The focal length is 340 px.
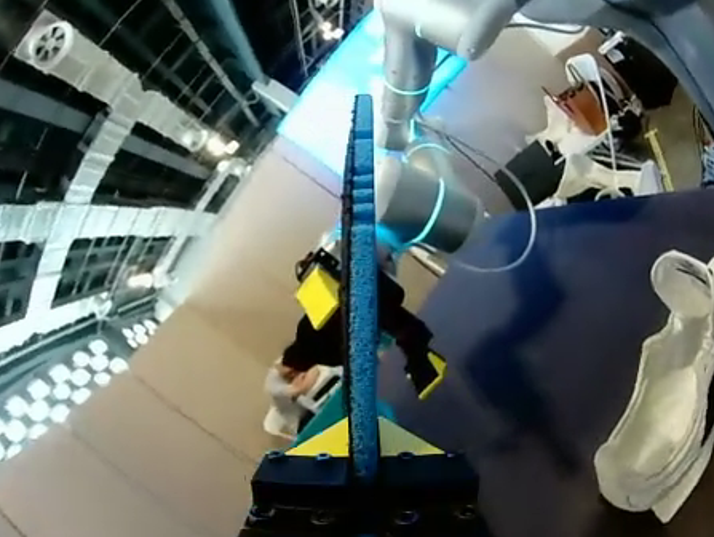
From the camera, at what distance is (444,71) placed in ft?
5.519

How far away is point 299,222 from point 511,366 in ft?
6.971

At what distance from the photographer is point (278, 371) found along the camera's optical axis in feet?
6.894

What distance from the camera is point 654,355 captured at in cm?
19.2

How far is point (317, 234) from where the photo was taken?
2.469 meters

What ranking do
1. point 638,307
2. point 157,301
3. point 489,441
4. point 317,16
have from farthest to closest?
point 157,301
point 317,16
point 489,441
point 638,307

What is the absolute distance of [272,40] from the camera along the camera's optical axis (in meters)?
5.141

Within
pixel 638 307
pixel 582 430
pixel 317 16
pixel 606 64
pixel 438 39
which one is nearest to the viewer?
pixel 582 430

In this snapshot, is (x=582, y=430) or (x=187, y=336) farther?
(x=187, y=336)

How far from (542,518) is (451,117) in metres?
2.237

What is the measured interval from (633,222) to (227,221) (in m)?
2.568

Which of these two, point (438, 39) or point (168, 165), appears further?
point (168, 165)

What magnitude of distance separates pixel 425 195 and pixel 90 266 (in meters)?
6.363

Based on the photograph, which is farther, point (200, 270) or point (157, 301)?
point (157, 301)

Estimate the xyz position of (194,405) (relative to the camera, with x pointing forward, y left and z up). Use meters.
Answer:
(2.186, 1.240, -1.005)

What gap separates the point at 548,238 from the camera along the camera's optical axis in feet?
2.161

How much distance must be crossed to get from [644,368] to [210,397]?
269.3 cm

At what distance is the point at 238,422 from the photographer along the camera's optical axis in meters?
2.318

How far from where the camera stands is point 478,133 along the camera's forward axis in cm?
206.6

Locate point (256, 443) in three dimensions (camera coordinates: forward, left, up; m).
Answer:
(2.280, 0.792, -1.335)

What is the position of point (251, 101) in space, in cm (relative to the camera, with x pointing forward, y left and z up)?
(607.7, 216.2, 342.2)

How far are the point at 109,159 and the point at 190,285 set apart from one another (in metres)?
2.901

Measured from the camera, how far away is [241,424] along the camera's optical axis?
2327 mm
